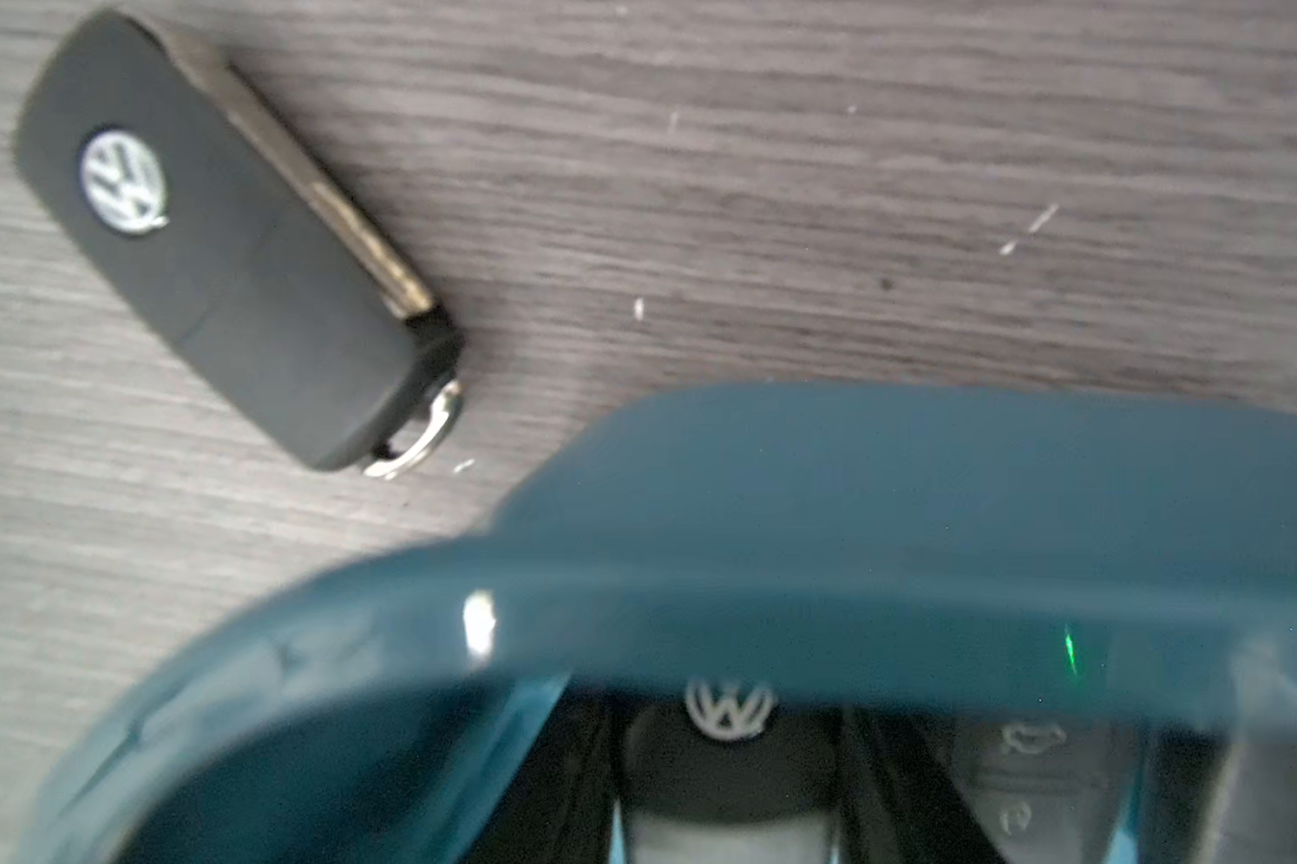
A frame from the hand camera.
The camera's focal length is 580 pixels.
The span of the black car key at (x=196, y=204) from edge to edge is 34 millimeters.
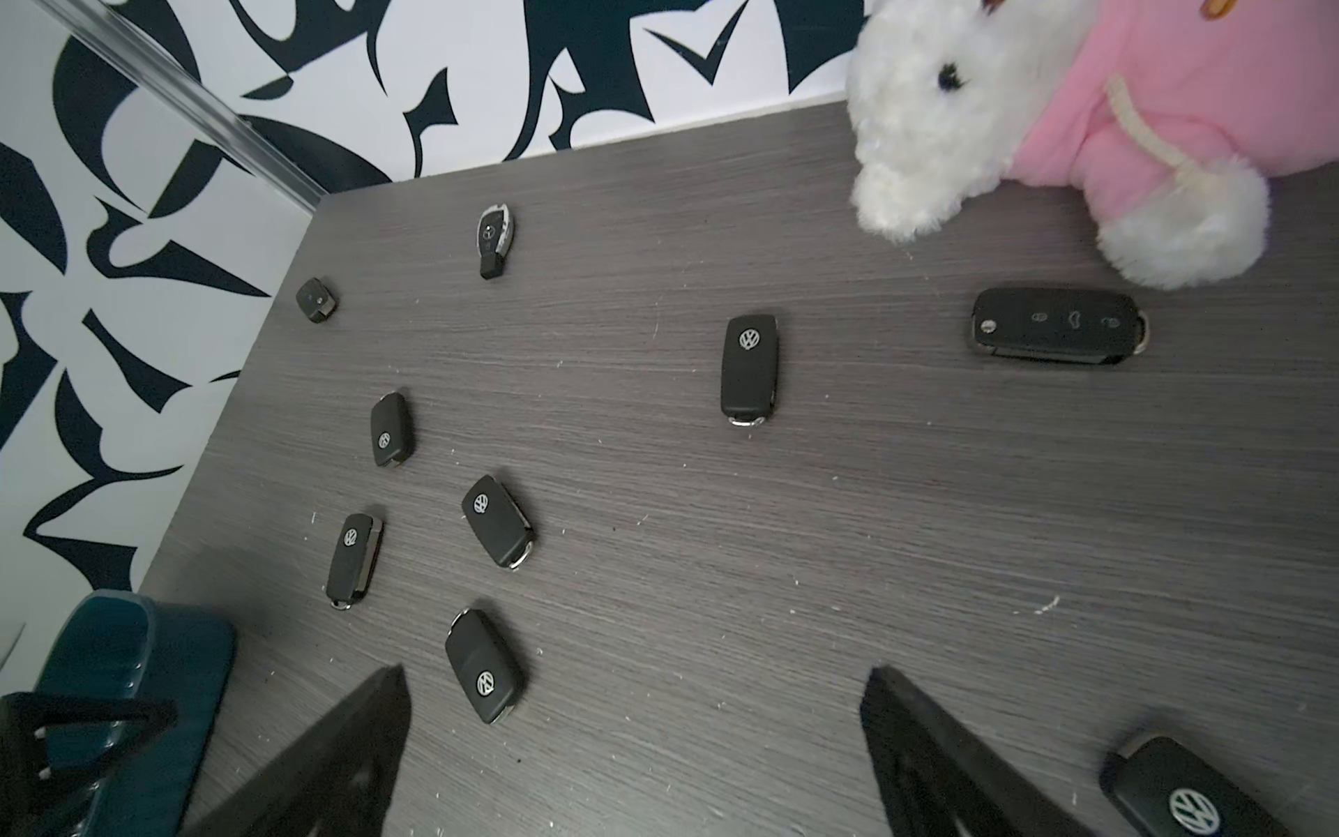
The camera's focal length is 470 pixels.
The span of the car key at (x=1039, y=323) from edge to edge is 36 millimeters.
